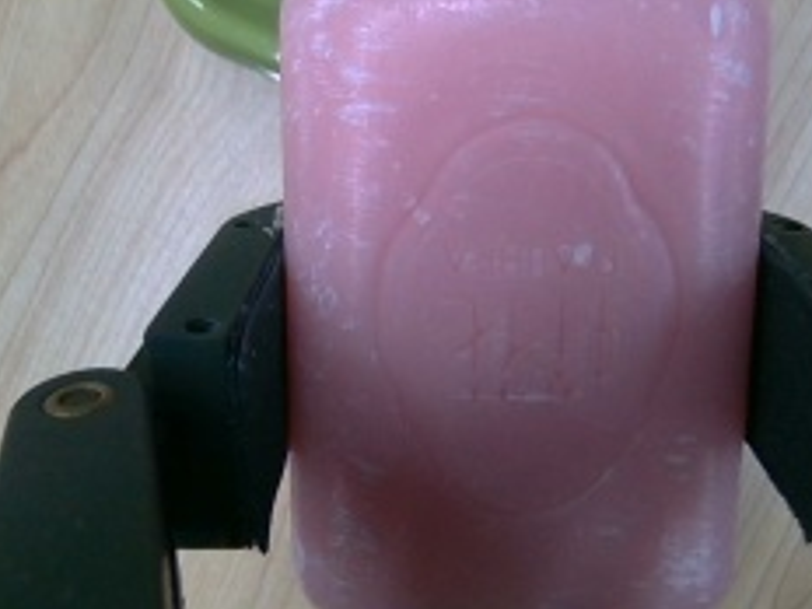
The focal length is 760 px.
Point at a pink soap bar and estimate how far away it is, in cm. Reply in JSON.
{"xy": [526, 85], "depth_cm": 7.4}
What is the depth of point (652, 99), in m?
0.074
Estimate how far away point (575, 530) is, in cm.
8.2
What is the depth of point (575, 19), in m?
0.073
